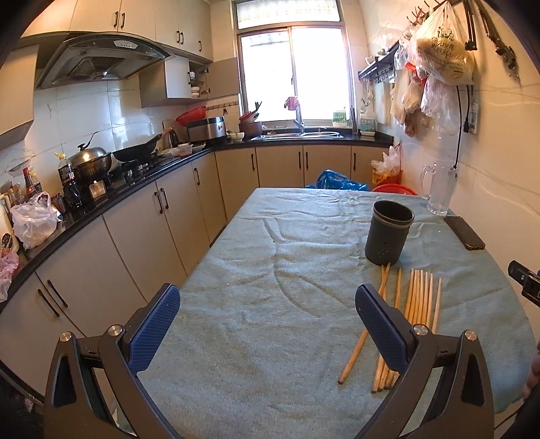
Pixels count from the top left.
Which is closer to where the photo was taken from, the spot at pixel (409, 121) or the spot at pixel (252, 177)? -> the spot at pixel (409, 121)
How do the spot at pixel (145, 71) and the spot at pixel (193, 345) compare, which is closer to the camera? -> the spot at pixel (193, 345)
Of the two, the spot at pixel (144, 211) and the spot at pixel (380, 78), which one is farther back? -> the spot at pixel (380, 78)
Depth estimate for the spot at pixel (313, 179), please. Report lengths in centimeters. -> 157.1cm
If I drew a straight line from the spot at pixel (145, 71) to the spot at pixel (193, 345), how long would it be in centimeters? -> 190.6cm
